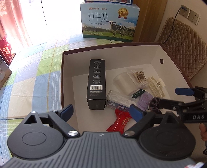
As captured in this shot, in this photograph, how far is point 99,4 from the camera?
330 mm

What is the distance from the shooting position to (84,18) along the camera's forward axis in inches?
15.69

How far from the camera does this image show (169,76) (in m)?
0.291

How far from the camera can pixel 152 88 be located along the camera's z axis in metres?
0.300

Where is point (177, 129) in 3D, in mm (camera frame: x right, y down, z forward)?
(60, 37, 52)

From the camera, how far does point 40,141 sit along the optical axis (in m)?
0.045

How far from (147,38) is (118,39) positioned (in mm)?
440

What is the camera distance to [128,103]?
9.37 inches

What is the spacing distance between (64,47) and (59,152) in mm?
495

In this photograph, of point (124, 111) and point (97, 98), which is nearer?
point (97, 98)

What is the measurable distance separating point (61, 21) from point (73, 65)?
4.761 feet

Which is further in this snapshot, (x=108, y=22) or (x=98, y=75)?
(x=108, y=22)

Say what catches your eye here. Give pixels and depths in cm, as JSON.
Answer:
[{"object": "box", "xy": [62, 77], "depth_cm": 20.4}]

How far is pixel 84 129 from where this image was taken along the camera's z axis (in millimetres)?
248

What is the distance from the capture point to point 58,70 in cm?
36.6

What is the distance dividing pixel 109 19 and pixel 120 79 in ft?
0.979

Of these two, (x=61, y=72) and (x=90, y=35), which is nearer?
(x=61, y=72)

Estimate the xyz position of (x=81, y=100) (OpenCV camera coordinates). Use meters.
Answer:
(-0.064, 0.058, 0.295)
